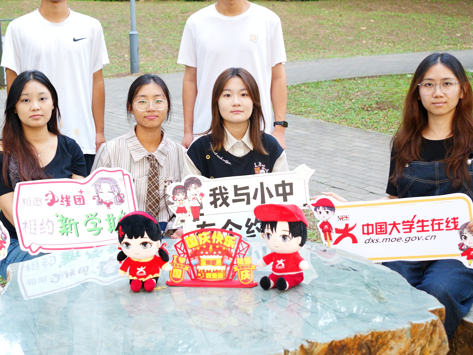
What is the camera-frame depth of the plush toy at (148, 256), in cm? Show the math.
Edges: (142, 211), (147, 291)
True span parallel to the image plane ≈ 25.2 cm
Apparent span = sqrt((147 - 142)^2 + (291 - 211)^2) = 80 px
Focal length ≈ 870 px
Depth = focal length * true span / apparent span = 870 * 25.2 / 80 = 274.1 cm
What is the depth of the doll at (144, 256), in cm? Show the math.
Edges: (129, 213), (151, 291)
True span parallel to the image plane ≈ 25.5 cm
Apparent span = sqrt((151 - 129)^2 + (291 - 213)^2) = 81 px
Depth = focal length * true span / apparent span = 870 * 25.5 / 81 = 273.9 cm
